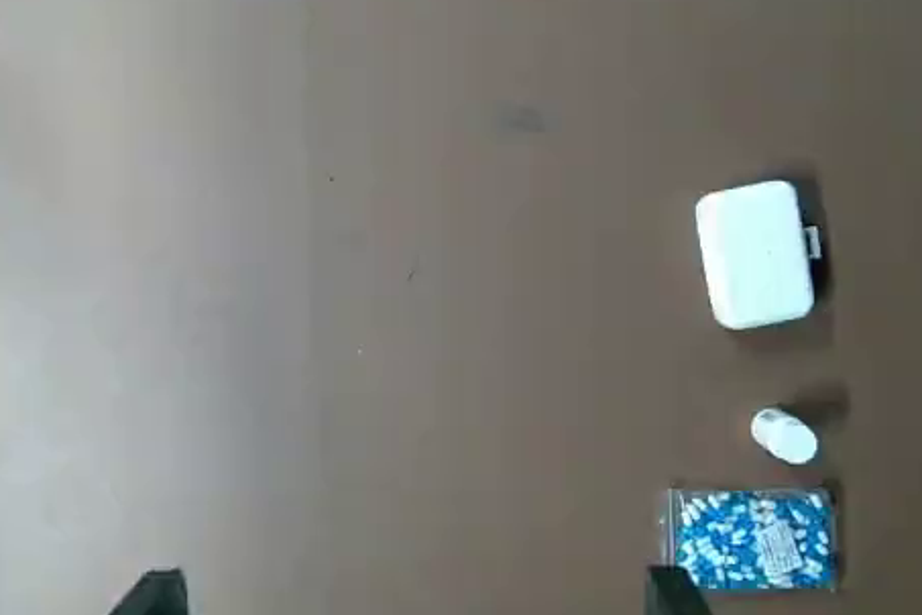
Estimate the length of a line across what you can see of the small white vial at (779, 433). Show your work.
Physical span ≈ 5.6 cm
Opposite edges: (754, 416), (813, 455)
Span in the image = sqrt((813 - 754)^2 + (455 - 416)^2) = 71 px
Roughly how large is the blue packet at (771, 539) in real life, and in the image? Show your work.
Physical span ≈ 13.9 cm
Opposite edges: (664, 539), (835, 539)
Span in the image = 835 - 664 = 171 px
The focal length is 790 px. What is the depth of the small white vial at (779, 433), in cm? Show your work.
Distance = focal length * physical span / span in the image = 790 * 5.6 / 71 = 62.3 cm
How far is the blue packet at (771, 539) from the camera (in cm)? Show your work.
Distance = focal length * physical span / span in the image = 790 * 13.9 / 171 = 64.2 cm
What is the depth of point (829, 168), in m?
0.633
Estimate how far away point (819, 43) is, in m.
0.627
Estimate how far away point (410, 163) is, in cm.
63.6
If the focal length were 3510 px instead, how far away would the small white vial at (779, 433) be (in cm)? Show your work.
Distance = focal length * physical span / span in the image = 3510 * 5.6 / 71 = 276.8 cm
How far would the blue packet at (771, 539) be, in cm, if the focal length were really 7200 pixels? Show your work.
Distance = focal length * physical span / span in the image = 7200 * 13.9 / 171 = 585.3 cm
